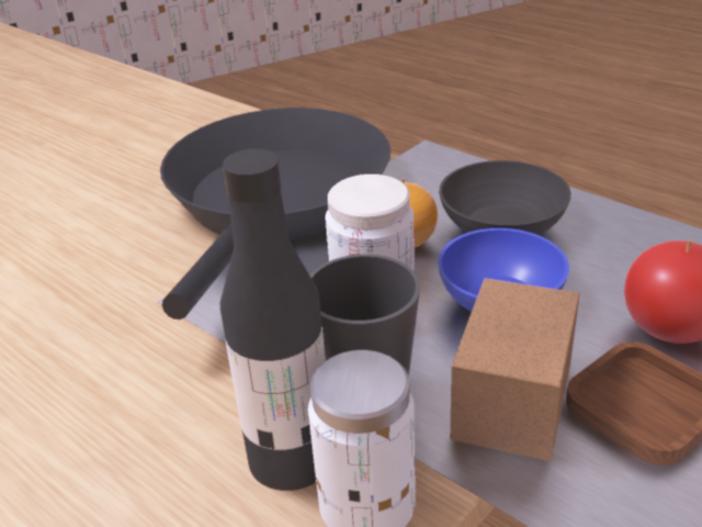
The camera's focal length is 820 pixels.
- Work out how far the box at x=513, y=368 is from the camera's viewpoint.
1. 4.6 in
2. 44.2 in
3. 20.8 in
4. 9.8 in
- 3. 20.8 in
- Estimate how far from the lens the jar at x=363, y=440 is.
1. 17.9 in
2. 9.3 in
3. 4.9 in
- 1. 17.9 in
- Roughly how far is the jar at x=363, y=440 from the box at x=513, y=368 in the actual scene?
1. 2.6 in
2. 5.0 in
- 2. 5.0 in
